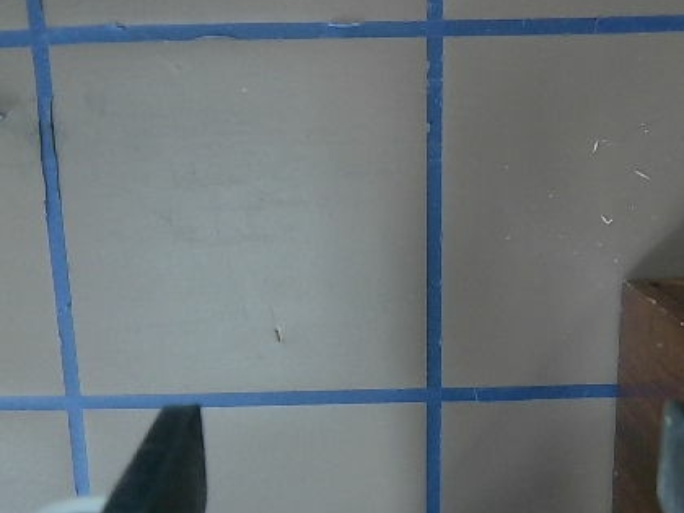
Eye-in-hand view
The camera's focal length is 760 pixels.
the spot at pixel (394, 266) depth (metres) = 0.483
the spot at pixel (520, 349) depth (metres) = 0.493
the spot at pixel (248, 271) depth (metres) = 0.487
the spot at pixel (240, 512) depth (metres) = 0.526
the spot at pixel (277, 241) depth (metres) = 0.482
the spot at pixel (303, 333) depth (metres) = 0.495
